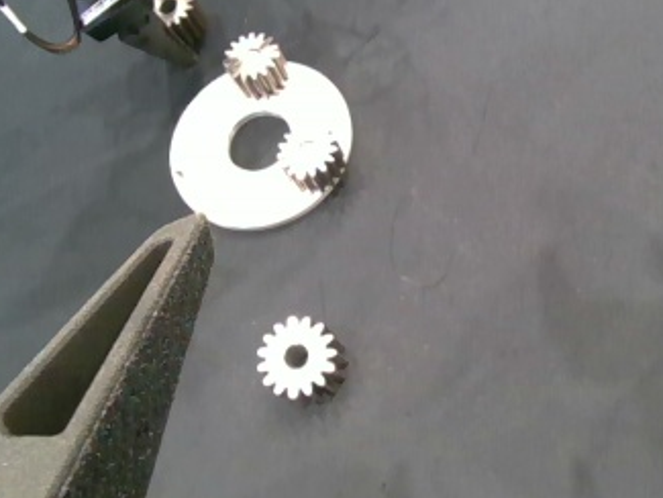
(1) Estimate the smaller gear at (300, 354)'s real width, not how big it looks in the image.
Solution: 51 millimeters
